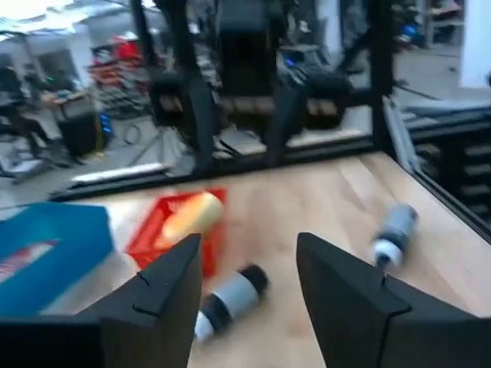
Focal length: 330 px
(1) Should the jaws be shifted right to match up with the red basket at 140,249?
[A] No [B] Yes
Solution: [A] No
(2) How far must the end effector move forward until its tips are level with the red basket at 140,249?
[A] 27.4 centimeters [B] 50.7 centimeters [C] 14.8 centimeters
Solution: [A] 27.4 centimeters
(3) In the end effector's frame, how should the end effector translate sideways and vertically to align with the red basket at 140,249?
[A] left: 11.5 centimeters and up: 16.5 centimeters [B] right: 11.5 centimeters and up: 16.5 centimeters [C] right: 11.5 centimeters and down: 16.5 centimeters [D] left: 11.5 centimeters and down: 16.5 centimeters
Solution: [D] left: 11.5 centimeters and down: 16.5 centimeters
